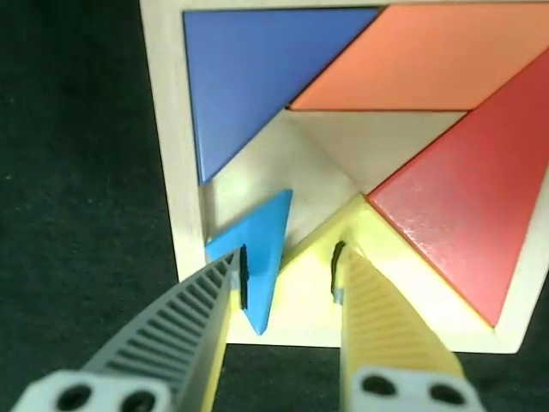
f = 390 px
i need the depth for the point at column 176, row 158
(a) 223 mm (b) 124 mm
(b) 124 mm
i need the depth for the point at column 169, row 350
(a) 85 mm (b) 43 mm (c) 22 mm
(a) 85 mm
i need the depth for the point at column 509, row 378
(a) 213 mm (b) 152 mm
(b) 152 mm
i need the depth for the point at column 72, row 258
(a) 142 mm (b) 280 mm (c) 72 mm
(a) 142 mm
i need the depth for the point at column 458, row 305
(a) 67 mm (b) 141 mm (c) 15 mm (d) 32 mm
(b) 141 mm
